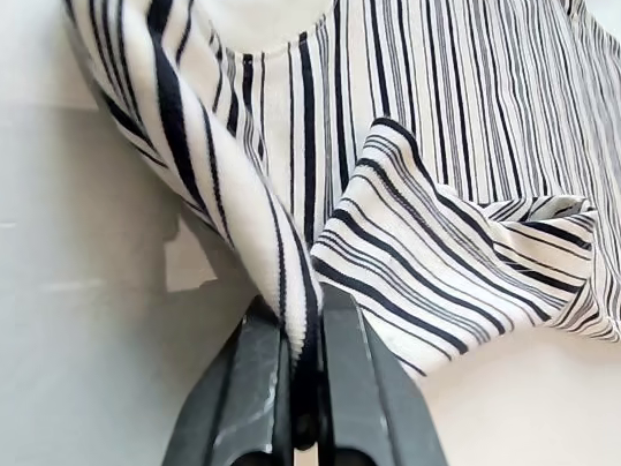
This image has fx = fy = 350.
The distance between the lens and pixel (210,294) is 9.5 cm.
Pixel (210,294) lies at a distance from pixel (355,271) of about 4.7 cm.
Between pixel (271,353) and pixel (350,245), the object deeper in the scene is pixel (350,245).
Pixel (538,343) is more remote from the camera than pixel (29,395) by 9.7 cm.
